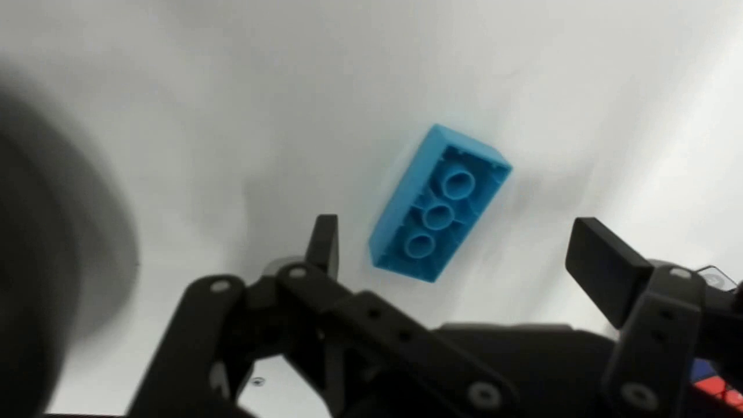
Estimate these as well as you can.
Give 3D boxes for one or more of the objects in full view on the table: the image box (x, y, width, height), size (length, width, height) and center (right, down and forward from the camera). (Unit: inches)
1. blue toy brick: [369, 125, 143, 158]; [3.0, 1.6, 0.6]; [1.2, 0.0, 7.9] in

